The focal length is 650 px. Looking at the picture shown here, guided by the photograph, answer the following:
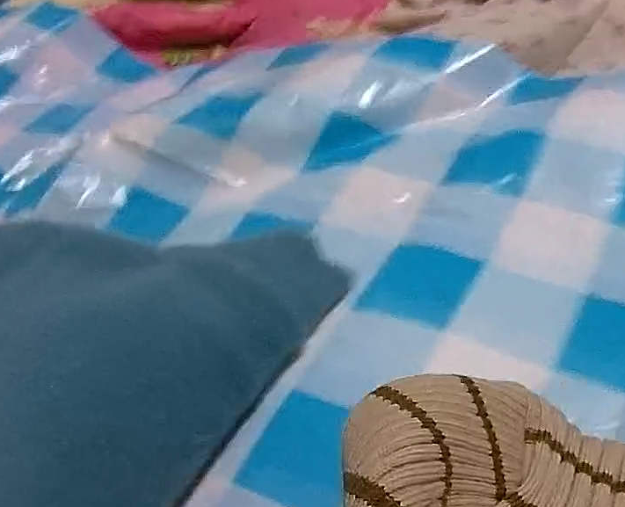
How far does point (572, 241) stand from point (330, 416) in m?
0.171

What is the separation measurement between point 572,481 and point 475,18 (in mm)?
435

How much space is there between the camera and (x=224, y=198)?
18.41 inches

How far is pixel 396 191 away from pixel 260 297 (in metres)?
0.143

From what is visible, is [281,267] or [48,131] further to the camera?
[48,131]

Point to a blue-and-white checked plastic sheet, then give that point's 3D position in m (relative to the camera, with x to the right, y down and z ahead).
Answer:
[565,169], at (0.155, -0.058, 0.388)

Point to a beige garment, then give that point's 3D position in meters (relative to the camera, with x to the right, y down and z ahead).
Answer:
[609, 1], at (0.259, -0.247, 0.533)

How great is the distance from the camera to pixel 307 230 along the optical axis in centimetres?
41.1

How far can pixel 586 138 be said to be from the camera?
39.8 centimetres

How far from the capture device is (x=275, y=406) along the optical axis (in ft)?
1.033

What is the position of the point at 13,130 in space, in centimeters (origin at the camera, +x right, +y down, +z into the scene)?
(-28.6, -13.1, 58.2)

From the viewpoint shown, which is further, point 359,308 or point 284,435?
point 359,308

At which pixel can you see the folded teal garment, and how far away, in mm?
(39,414), 257 mm

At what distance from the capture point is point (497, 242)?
1.194ft

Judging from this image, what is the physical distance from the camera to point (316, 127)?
48.1 cm

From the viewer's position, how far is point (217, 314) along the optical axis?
0.304m

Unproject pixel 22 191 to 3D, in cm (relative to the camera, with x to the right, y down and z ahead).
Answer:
(-24.0, -6.1, 51.0)

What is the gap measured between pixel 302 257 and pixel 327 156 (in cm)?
14.1

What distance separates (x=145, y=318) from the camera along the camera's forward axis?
0.971 ft

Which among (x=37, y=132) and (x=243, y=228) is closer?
(x=243, y=228)
